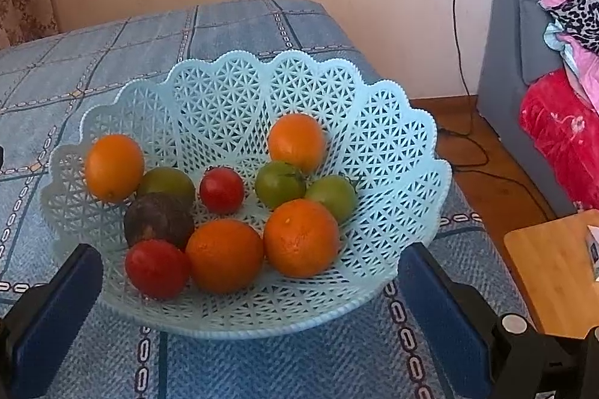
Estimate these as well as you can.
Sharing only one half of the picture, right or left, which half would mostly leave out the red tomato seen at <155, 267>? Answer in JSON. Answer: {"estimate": "right"}
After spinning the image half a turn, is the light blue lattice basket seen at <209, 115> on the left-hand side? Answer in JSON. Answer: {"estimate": "no"}
